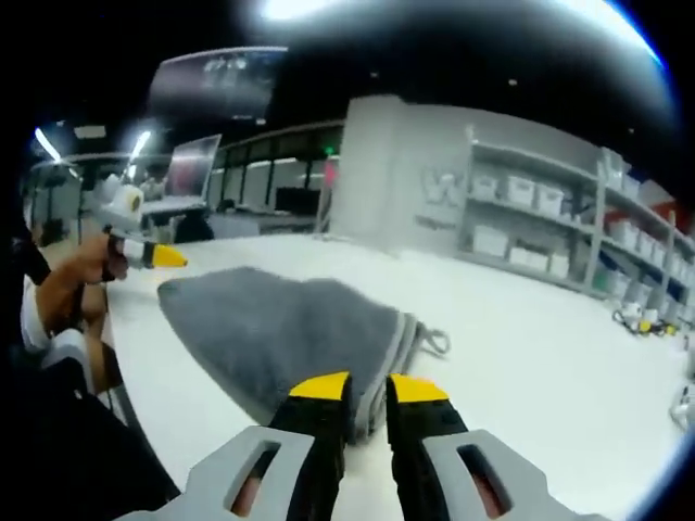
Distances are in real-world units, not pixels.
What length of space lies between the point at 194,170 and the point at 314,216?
2.411 m

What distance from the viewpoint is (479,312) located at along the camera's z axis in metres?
0.413

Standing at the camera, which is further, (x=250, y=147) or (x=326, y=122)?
(x=250, y=147)

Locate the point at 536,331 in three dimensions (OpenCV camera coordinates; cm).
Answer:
(33.7, 11.8, 33.9)

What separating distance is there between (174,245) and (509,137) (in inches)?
128.16

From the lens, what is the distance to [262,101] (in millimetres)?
580

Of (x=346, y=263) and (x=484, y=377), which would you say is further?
(x=346, y=263)

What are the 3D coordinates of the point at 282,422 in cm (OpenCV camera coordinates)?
(-2.7, 5.1, 6.2)

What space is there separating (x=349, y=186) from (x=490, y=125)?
2.040m

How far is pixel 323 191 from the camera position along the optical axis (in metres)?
2.871

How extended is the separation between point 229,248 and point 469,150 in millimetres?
2143

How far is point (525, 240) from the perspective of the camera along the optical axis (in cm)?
220.0

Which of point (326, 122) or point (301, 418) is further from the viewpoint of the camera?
point (326, 122)

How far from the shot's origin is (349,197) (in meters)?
2.857

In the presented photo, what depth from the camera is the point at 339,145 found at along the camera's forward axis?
3.427m

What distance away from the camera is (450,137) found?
7.864ft

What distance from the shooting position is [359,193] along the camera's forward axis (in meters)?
2.792
